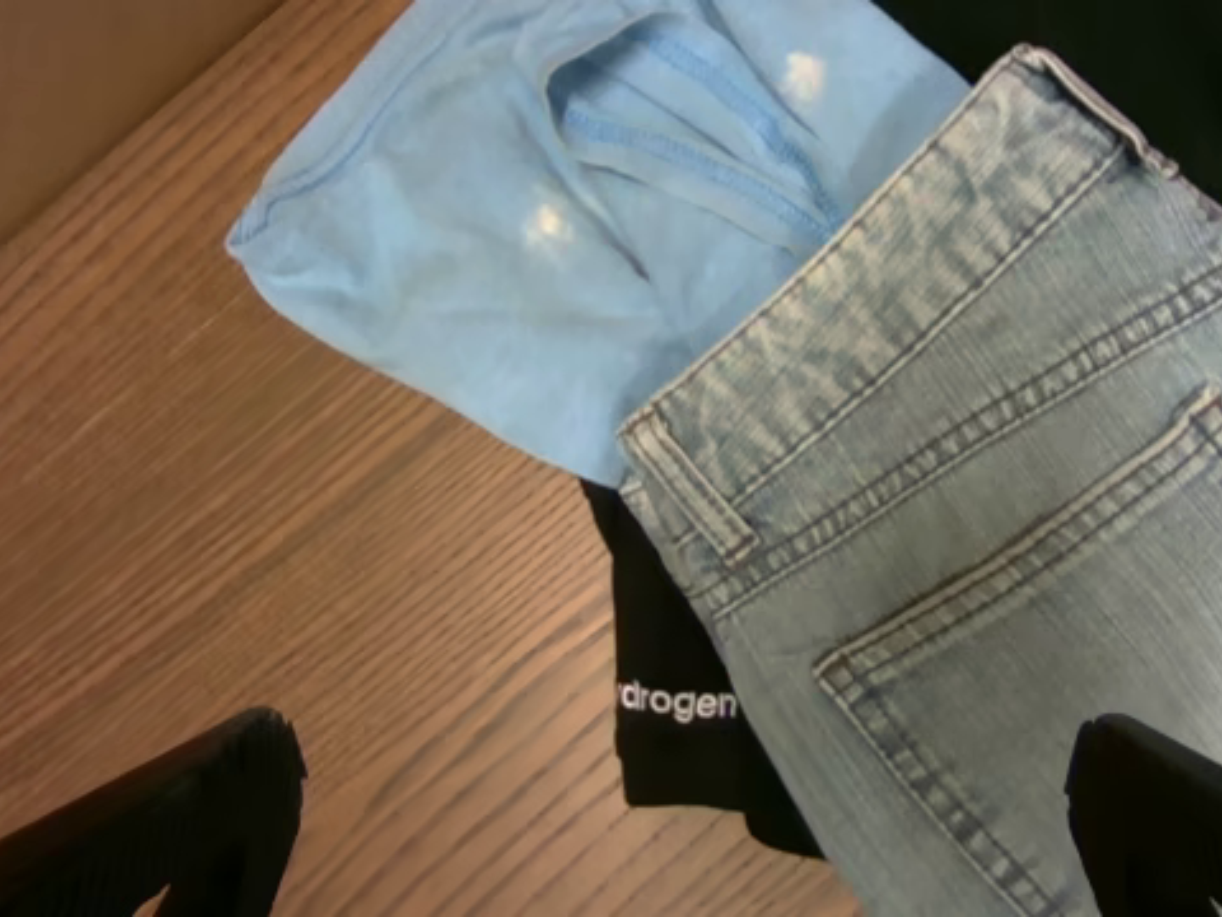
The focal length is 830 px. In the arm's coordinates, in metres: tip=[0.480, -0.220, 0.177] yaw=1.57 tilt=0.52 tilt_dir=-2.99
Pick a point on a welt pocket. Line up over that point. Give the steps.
Welt pocket: at (1174, 610)
Going straight down, the gripper lands at: (727, 618)
Gap right in the image ~ 0.120 m
Gap up in the image ~ 0.006 m
Image right, in the arm's axes = (cos(yaw), sin(yaw)) = (cos(1.57), sin(1.57)) = (0.001, 1.000)
Image up, in the arm's axes = (-sin(yaw), cos(yaw)) = (-1.000, 0.001)
Move = gap right * image right + gap up * image up = 0.120 * (0.001, 1.000) + 0.006 * (-1.000, 0.001) = (-0.006, 0.120) m
Target = tip + move = (0.480, -0.220) + (-0.006, 0.120) = (0.474, -0.100) m
Length of the move = sqrt((-0.006)**2 + 0.120**2) = 0.120 m
Already lined up (within 0.02 m)? 0.120 >= 0.02, so no
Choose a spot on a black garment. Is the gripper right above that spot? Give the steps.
Black garment: at (693, 755)
Going straight down, the gripper lands at: (727, 618)
Gap right in the image ~ -0.011 m
Gap up in the image ~ -0.044 m
Image right, in the arm's axes = (cos(yaw), sin(yaw)) = (cos(1.57), sin(1.57)) = (0.001, 1.000)
Image up, in the arm's axes = (-sin(yaw), cos(yaw)) = (-1.000, 0.001)
Move = gap right * image right + gap up * image up = -0.011 * (0.001, 1.000) + (-0.044) * (-1.000, 0.001) = (0.044, -0.011) m
Target = tip + move = (0.480, -0.220) + (0.044, -0.011) = (0.524, -0.231) m
Length of the move = sqrt(0.044**2 + (-0.011)**2) = 0.045 m
Lined up (within 0.02 m)? 0.045 >= 0.02, so no
